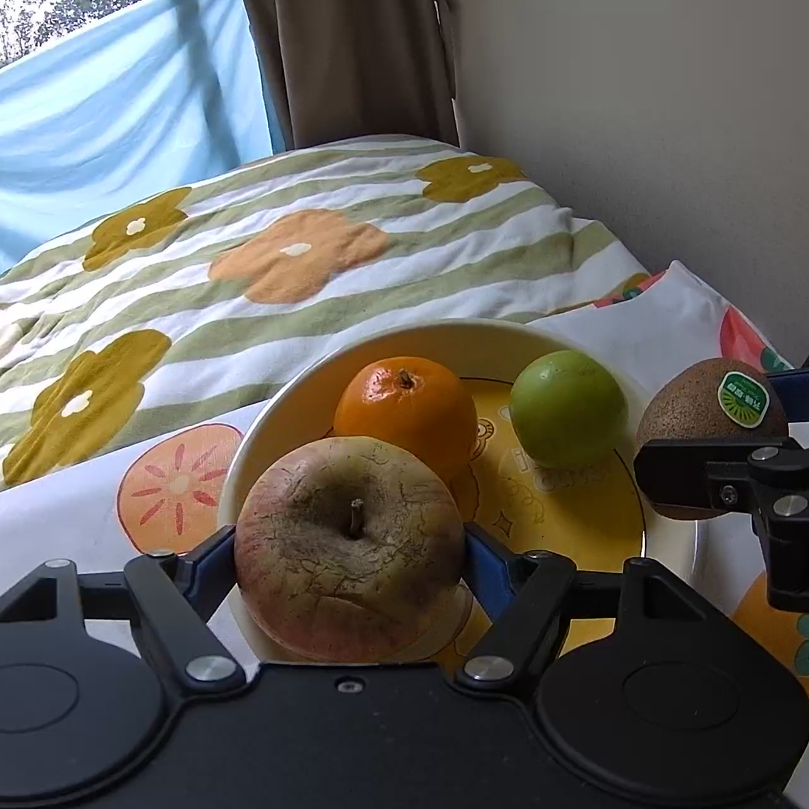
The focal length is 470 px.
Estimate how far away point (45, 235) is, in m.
1.165
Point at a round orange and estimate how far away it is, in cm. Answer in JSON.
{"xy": [406, 412], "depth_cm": 18.0}
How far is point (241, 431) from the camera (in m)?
0.258
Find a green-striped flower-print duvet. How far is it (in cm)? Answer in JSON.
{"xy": [233, 242], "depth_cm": 78.0}
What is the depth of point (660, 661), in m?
0.055
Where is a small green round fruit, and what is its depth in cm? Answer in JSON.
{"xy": [568, 409], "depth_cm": 17.4}
